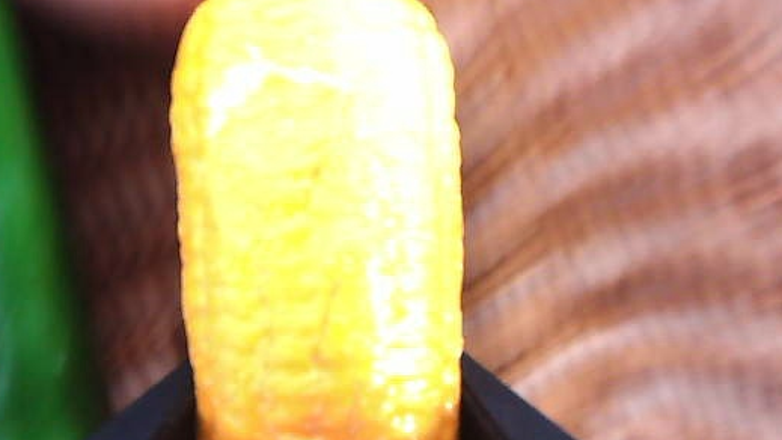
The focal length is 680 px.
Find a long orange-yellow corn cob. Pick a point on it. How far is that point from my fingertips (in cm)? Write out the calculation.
Where the fingertips would meet: at (334, 368), depth ~ 12.3 cm
Long orange-yellow corn cob: at (318, 279), depth ~ 8.9 cm
Ahead = object depth - fingertip depth = 8.9 - 12.3 = -3.4 cm
Right of the fingertips ~ -0.2 cm
Down from the fingertips ~ -2.0 cm
Distance = sqrt(ahead**2 + right**2 + down**2) = sqrt((-3.4)**2 + (-0.2)**2 + (-2.0)**2) = 3.9 cm
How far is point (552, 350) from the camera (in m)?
0.167
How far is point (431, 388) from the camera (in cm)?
9.2
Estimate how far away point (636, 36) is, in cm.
15.0
